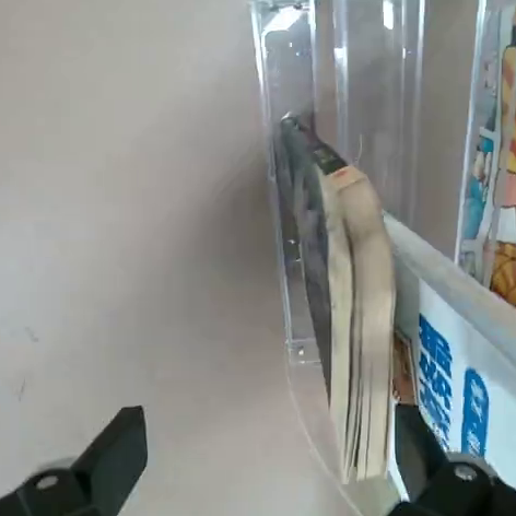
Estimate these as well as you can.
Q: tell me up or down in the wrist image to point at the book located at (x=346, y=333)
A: Up.
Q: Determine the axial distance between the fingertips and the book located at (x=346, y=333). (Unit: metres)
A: 0.021m.
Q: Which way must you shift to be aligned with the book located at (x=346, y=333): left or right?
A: Right.
